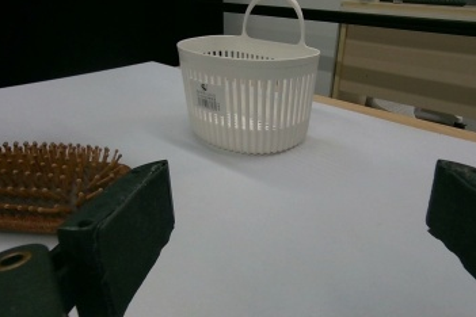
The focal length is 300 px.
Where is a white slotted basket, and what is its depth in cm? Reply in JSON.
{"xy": [250, 94], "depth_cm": 27.7}
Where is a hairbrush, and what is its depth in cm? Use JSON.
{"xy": [46, 186], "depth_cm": 21.0}
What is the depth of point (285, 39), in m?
1.552
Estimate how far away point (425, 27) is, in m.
0.955
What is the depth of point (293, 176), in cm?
28.1
